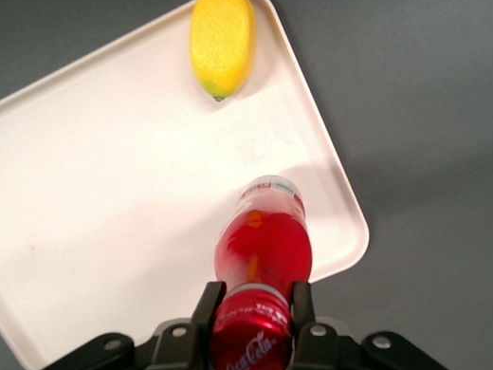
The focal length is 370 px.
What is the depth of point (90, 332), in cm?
36.5
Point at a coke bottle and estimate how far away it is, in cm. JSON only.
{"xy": [264, 252], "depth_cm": 15.9}
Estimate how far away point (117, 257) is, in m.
0.348
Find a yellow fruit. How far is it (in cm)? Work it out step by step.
Pixel: (222, 40)
Endpoints: (190, 41), (256, 41)
Apparent size = 256 − 190 = 66 px
Actual size ≈ 5.0 cm
Distance from the camera = focal length × actual size / apparent size = 370 × 5.0 / 66 = 28.0 cm
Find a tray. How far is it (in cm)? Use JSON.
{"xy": [111, 187], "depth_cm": 33.6}
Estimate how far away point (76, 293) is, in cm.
35.7
